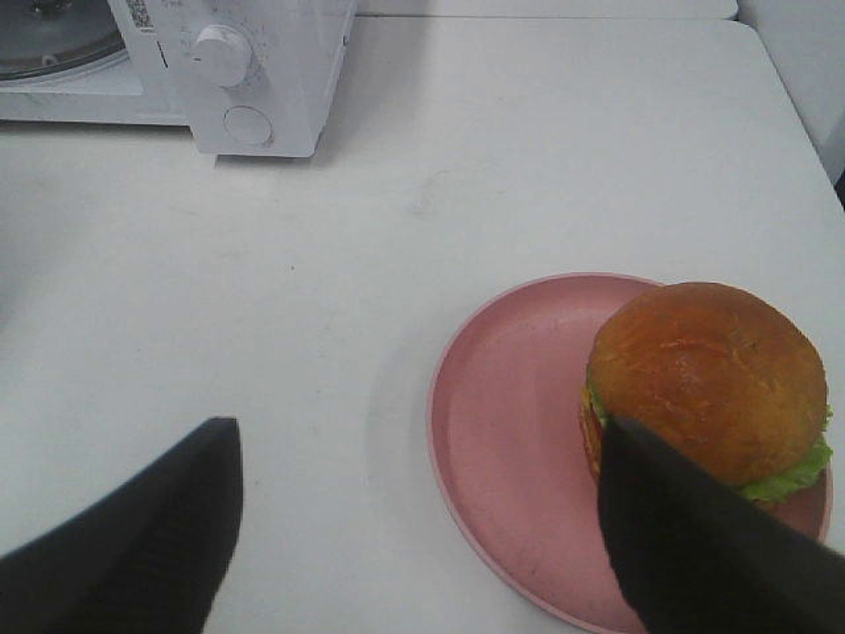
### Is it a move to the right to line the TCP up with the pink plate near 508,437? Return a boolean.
True

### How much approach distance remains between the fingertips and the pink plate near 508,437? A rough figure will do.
8 in

